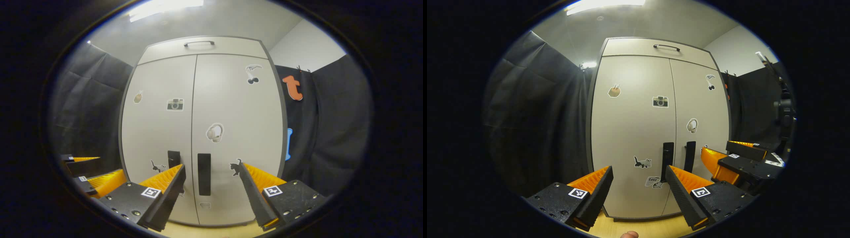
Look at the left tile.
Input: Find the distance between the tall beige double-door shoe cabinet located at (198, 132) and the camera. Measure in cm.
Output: Estimated at 23 centimeters.
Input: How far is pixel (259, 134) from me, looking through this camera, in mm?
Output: I'd say 222 millimeters.
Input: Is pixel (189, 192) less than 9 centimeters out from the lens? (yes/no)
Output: No.
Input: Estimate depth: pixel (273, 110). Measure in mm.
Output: The depth is 228 millimeters.
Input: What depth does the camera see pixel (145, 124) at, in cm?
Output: 24 centimeters or so.
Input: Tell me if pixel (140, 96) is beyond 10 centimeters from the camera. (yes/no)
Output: Yes.
